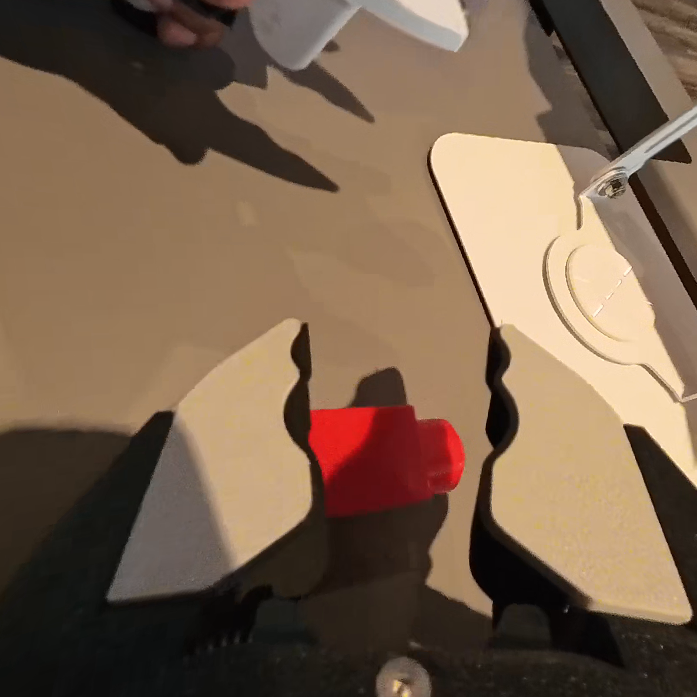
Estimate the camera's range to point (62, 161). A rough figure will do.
19 centimeters
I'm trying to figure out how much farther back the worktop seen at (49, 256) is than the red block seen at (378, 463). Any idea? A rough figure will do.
3 centimeters
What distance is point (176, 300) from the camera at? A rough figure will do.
18 centimeters
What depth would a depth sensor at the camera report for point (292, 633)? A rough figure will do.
6 centimeters
